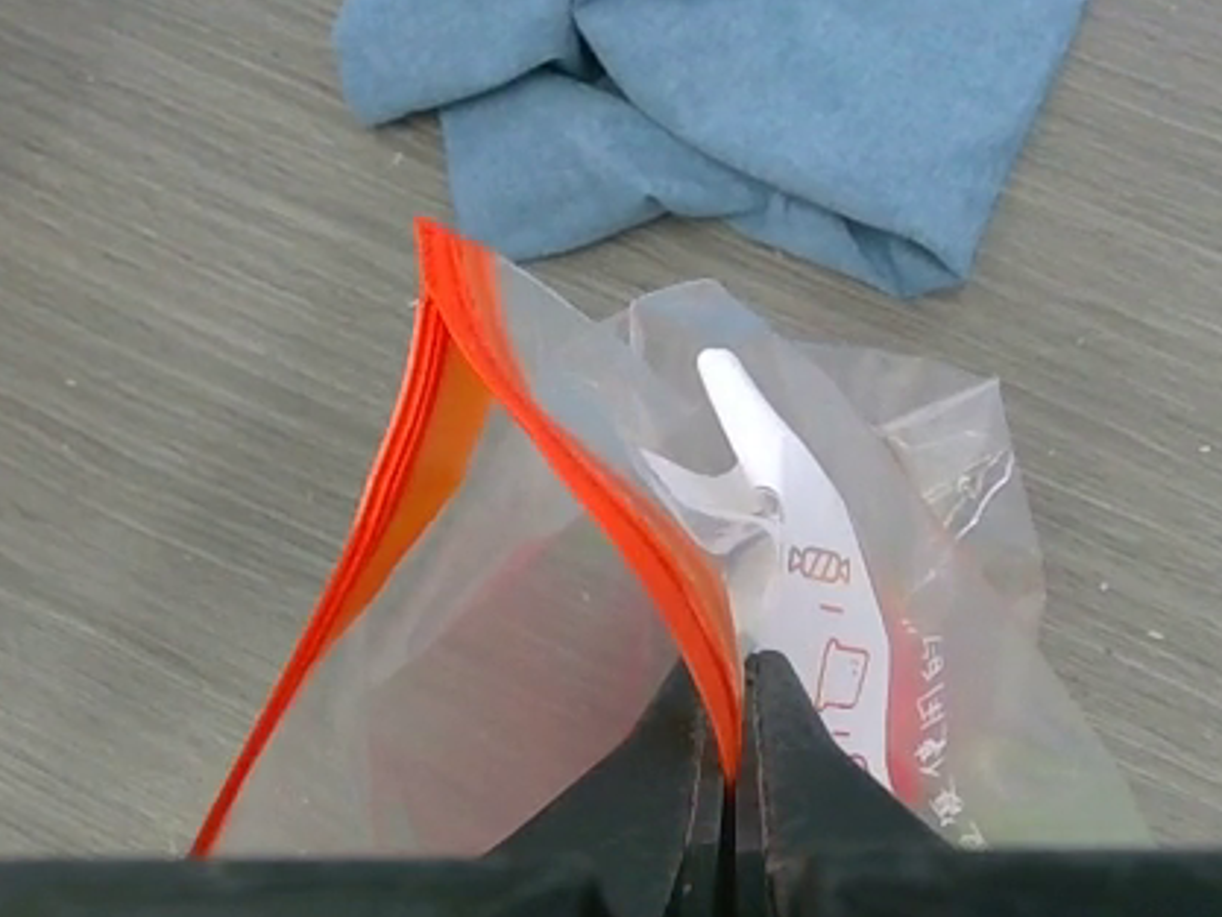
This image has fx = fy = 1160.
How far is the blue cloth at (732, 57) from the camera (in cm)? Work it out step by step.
Real size ≈ 24.3 cm
Opposite edges: (341, 57), (1062, 57)
Size in the image = 1062 - 341 = 721 px
Depth = focal length × real size / size in the image = 1160 × 24.3 / 721 = 39.1 cm
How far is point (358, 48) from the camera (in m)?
0.378
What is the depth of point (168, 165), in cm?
39.8
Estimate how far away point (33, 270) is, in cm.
38.9
